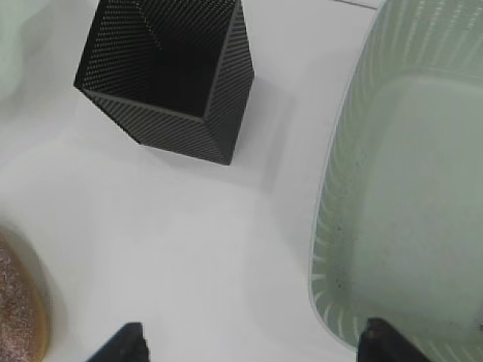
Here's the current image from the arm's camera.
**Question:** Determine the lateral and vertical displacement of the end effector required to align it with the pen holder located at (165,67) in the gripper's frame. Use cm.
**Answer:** 5.5 cm left, 2.6 cm up

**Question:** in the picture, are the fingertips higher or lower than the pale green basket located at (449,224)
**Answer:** lower

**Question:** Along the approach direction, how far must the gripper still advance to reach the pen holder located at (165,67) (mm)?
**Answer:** about 289 mm

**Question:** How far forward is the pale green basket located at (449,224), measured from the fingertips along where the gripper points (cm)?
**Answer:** about 21.1 cm

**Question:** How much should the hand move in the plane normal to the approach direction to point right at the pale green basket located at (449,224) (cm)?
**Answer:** 13.9 cm right, 6.7 cm down

